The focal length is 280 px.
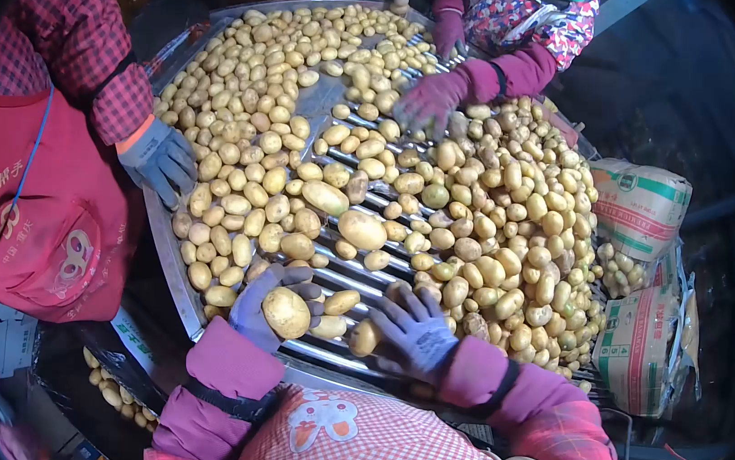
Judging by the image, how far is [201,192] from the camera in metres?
0.370

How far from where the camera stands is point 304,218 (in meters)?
0.412

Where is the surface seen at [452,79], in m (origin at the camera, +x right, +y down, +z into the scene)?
(0.179, -0.317, 0.505)

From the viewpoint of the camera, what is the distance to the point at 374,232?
424 mm

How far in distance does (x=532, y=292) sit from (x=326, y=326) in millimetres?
374

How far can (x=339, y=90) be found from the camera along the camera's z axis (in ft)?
1.781

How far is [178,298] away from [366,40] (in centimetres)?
72.6

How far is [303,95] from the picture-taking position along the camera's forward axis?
514mm

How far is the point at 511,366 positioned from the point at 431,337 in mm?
124

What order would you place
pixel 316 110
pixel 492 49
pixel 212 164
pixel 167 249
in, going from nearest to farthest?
pixel 167 249 < pixel 212 164 < pixel 316 110 < pixel 492 49

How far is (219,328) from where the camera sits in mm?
256

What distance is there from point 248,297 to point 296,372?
0.132 metres

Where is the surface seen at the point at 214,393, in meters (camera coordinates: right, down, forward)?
(-0.165, 0.176, 0.228)

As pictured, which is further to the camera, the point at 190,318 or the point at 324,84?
the point at 324,84

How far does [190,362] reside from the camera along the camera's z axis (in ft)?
0.771

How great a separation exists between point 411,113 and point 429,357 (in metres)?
0.442

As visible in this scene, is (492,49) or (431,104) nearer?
(431,104)

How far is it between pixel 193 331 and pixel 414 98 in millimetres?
559

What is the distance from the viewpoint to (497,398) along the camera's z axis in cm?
28.7

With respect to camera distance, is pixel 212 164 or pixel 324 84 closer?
pixel 212 164

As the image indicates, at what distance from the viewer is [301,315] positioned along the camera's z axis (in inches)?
11.98

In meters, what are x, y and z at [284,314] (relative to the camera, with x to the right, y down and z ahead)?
(-0.092, 0.094, 0.290)

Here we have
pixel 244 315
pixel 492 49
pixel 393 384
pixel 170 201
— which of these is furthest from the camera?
pixel 492 49
